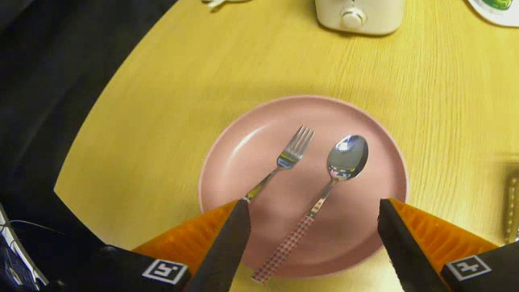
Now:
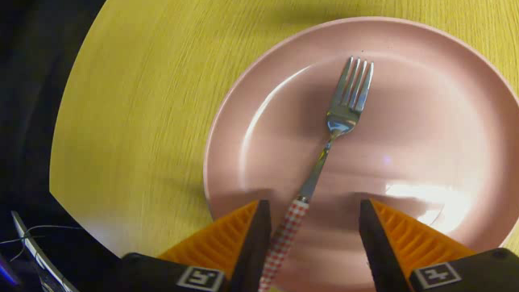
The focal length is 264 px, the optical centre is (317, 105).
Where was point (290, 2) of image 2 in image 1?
[267, 82]
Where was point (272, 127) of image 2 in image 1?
[244, 160]
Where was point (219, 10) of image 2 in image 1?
[220, 81]
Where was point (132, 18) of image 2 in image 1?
[154, 74]
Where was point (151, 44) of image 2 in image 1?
[169, 97]
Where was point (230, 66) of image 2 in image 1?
[223, 121]
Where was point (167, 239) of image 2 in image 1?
[158, 232]
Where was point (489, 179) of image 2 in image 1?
hidden
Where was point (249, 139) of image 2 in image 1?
[229, 166]
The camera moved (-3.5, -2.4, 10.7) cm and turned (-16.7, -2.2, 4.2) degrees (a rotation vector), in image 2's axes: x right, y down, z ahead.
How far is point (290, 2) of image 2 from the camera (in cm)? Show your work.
In image 1: (267, 82)
Lens distortion: too large to triangulate
Depth ≈ 21.4 cm
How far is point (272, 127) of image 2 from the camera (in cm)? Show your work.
In image 1: (244, 160)
Lens distortion: too large to triangulate
Depth ≈ 17.4 cm
